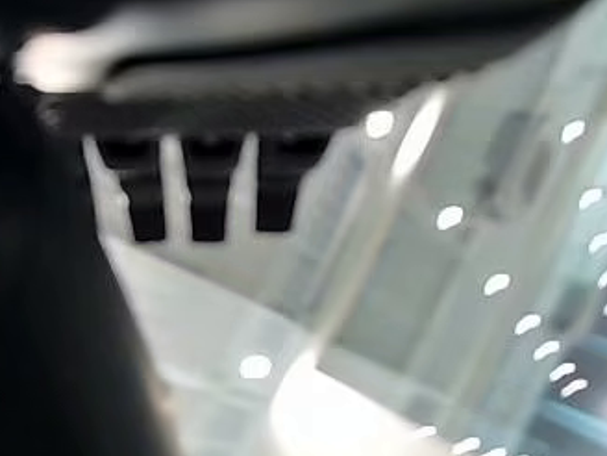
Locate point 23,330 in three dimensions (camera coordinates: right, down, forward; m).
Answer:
(-0.033, 0.012, 0.061)

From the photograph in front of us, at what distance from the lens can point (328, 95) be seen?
72 millimetres

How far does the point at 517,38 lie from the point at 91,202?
5.2cm

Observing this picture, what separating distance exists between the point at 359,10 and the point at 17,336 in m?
0.052

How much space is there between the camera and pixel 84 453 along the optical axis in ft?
0.218

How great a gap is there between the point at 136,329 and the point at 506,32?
5.7 centimetres

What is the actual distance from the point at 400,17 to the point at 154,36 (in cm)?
2.5

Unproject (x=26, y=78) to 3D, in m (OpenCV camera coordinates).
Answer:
(-0.031, -0.017, 0.058)

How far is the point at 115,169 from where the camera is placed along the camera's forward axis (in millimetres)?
127

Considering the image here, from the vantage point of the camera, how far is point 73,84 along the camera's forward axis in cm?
6.0

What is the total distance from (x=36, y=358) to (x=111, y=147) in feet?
0.218

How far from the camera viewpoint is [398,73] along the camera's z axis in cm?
6.7

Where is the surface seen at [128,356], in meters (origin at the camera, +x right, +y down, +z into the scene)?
(-0.024, 0.018, 0.071)

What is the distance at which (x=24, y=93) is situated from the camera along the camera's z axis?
6.1 centimetres

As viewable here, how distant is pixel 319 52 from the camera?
6.1 cm

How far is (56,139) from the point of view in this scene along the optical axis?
62 mm

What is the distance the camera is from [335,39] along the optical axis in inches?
2.34
